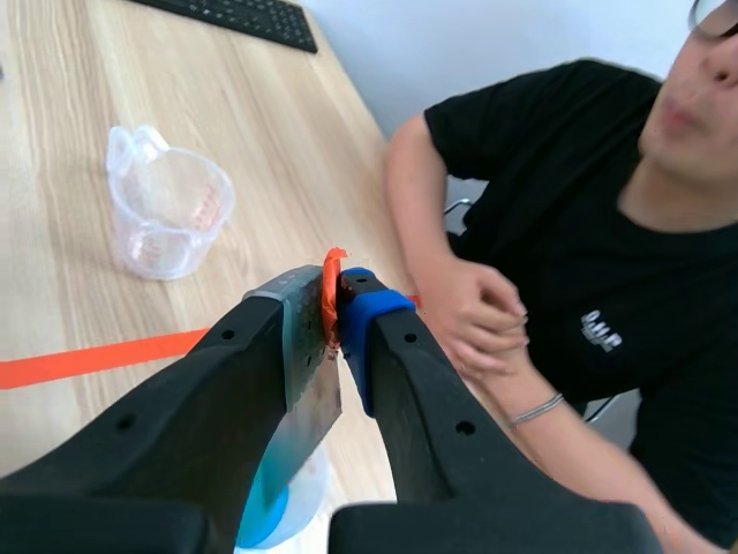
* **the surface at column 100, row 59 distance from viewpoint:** 51 centimeters
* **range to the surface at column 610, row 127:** 53 centimeters
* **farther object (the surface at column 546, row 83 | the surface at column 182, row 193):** The surface at column 546, row 83
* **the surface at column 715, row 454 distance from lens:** 46 centimeters
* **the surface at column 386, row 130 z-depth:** 99 centimeters
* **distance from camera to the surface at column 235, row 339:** 9 centimeters
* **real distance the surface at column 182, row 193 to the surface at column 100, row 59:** 25 centimeters
